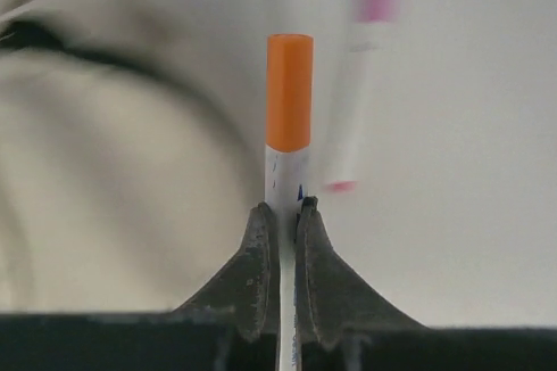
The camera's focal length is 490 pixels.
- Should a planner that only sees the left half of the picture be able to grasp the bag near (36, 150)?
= yes
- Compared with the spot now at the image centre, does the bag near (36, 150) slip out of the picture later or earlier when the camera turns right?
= earlier
